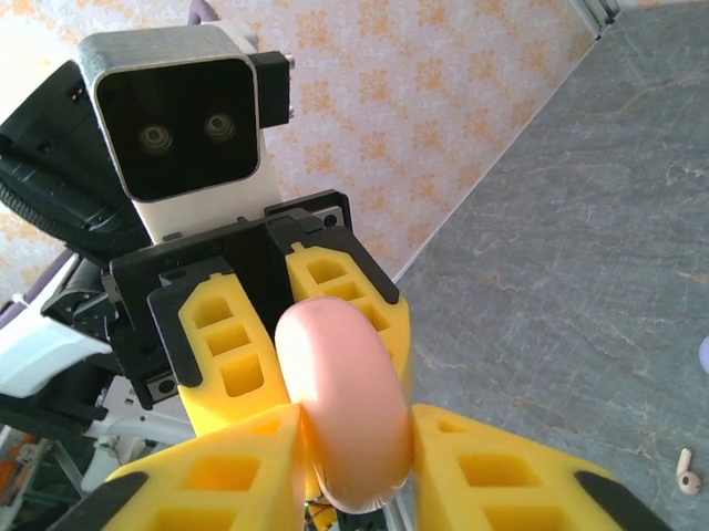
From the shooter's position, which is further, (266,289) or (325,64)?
(325,64)

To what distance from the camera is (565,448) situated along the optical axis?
406mm

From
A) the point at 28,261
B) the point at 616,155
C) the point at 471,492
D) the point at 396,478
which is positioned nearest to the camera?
the point at 471,492

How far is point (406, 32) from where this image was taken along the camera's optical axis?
2.180ft

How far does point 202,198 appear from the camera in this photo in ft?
0.496

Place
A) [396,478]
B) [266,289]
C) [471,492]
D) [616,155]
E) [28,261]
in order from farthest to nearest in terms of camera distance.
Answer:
[28,261], [616,155], [266,289], [396,478], [471,492]

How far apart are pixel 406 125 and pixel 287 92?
2.038 ft

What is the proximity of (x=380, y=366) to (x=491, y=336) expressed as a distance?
1.601 feet

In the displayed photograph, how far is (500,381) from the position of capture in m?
0.499

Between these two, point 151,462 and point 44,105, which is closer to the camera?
point 151,462

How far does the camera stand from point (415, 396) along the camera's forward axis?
58.8cm

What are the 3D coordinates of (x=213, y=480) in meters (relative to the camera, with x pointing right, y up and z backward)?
(-0.024, -0.037, -0.072)

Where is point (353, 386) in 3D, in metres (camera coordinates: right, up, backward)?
(-0.001, -0.024, -0.083)

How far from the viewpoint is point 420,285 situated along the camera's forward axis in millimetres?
703

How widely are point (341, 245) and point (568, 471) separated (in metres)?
0.099

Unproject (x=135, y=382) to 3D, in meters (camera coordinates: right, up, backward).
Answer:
(-0.085, -0.046, -0.163)

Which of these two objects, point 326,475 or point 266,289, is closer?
point 326,475

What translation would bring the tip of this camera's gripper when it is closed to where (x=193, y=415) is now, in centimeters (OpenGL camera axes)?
(-4.1, -0.2, -1.1)

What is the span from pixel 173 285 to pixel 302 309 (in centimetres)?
5.7

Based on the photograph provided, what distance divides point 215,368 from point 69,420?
42.3 centimetres

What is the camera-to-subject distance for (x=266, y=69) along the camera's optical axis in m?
0.135

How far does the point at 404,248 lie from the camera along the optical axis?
2.751ft

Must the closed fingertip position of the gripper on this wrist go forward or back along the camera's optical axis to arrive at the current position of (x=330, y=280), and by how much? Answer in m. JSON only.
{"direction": "forward", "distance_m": 0.041}

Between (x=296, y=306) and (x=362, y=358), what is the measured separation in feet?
0.067

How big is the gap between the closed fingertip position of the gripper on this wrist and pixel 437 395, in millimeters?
498

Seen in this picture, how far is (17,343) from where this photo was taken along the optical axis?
334 mm

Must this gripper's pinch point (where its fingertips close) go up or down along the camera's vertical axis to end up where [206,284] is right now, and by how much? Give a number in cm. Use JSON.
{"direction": "up", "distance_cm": 2.8}
